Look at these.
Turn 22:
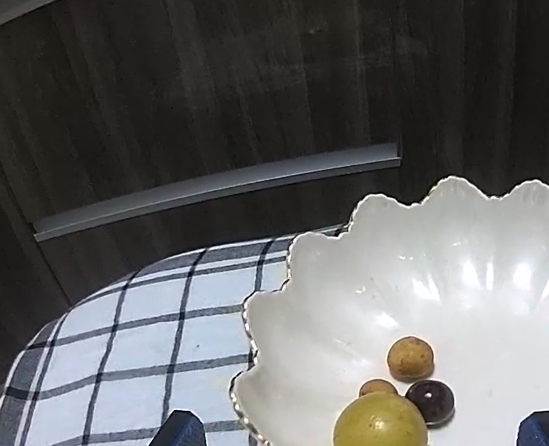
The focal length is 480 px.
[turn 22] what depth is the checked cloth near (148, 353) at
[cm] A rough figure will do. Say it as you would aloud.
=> Thirty-five centimetres
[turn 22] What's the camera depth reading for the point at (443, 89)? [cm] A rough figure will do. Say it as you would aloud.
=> Sixty-three centimetres
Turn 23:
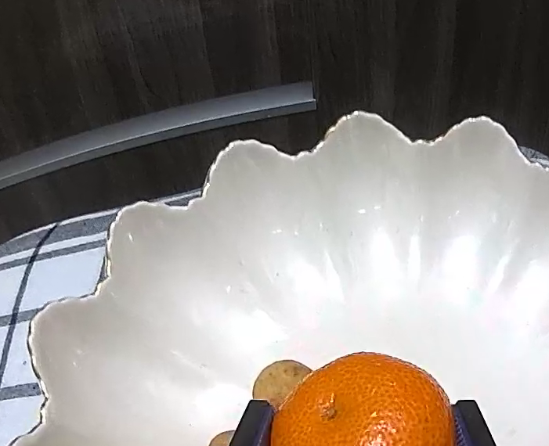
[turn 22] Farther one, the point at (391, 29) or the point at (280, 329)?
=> The point at (391, 29)
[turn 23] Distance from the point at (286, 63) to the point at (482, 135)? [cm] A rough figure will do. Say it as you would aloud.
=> Thirty-seven centimetres
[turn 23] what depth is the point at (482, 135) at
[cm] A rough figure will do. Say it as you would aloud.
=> Twenty-two centimetres
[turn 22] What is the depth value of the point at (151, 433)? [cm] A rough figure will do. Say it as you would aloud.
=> Twenty-nine centimetres
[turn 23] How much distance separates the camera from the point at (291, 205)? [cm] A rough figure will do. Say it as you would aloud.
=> Twenty-four centimetres
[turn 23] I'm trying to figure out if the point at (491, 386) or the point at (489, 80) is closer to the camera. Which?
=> The point at (491, 386)
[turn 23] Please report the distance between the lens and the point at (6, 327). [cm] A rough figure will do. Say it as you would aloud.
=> Twenty-six centimetres
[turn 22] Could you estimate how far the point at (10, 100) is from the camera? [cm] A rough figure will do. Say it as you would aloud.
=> Sixty centimetres
